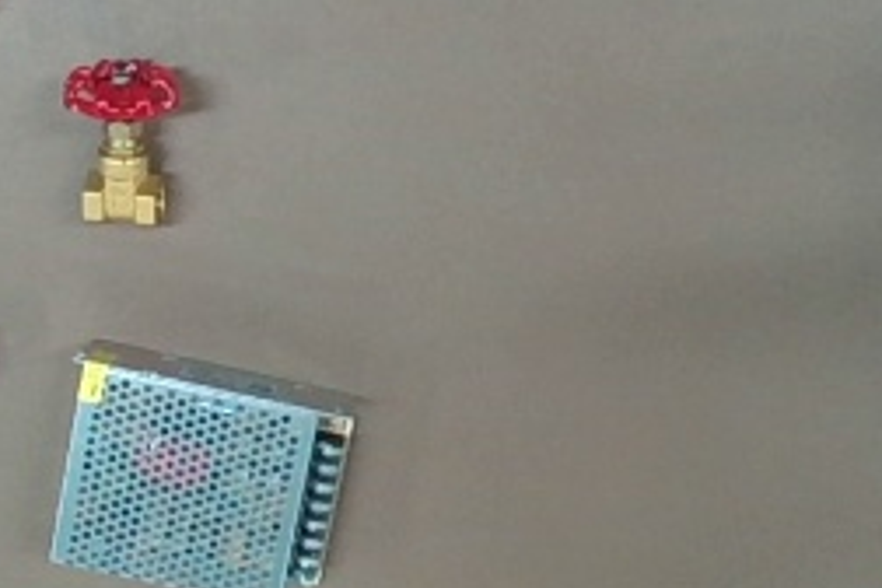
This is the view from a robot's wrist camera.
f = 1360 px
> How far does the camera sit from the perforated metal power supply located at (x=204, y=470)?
Roughly 0.626m
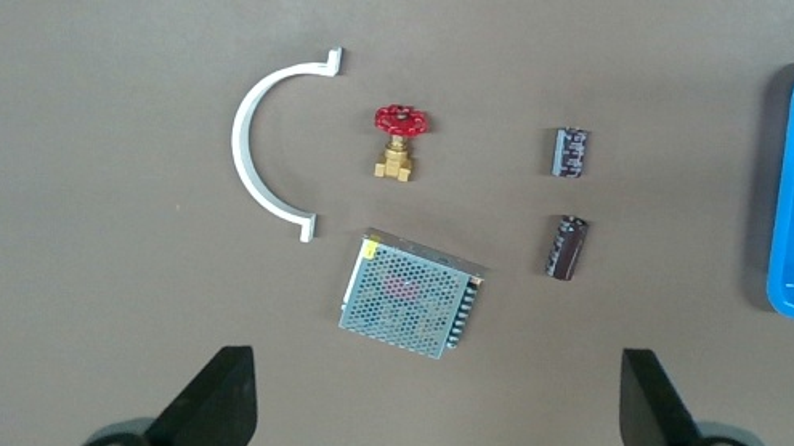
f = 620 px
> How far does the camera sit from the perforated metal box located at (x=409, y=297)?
Roughly 0.637m
